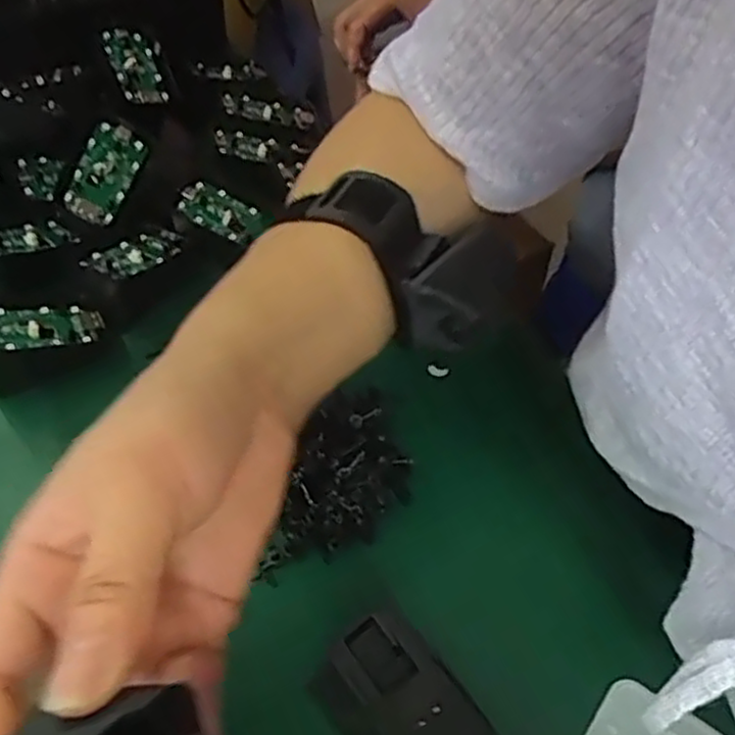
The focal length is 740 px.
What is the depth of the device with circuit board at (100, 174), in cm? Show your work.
Edge pixels: (128, 126), (81, 222)
True span ≈ 6.5 cm
Span in pixels = √((128 − 81)² + (222 − 126)²) = 107 px
Depth = focal length × true span ÷ span in pixels = 740 × 6.5 ÷ 107 = 45.0 cm
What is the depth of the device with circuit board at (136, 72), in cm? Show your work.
Edge pixels: (123, 27), (151, 107)
True span ≈ 5.7 cm
Span in pixels = √((151 − 123)² + (107 − 27)²) = 85 px
Depth = focal length × true span ÷ span in pixels = 740 × 5.7 ÷ 85 = 49.6 cm
